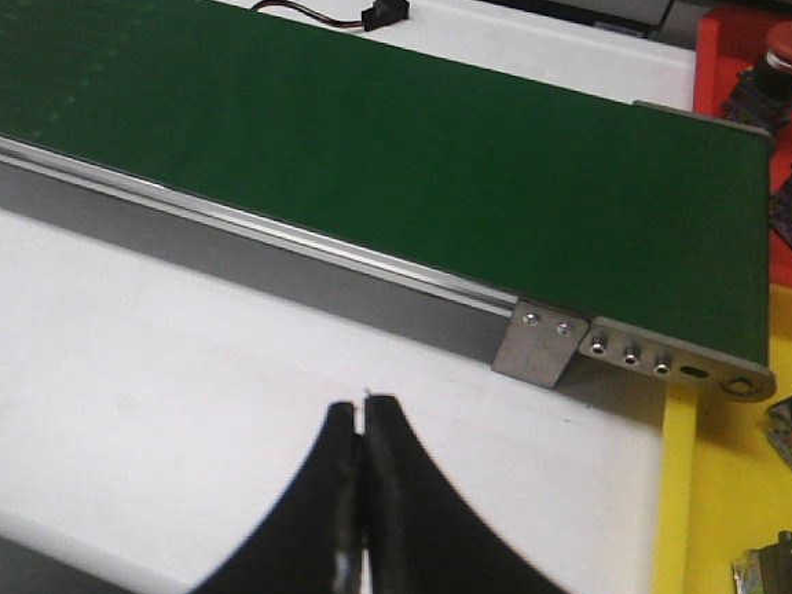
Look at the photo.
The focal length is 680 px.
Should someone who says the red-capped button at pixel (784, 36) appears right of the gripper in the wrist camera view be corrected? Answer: no
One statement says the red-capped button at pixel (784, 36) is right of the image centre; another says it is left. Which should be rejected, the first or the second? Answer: the second
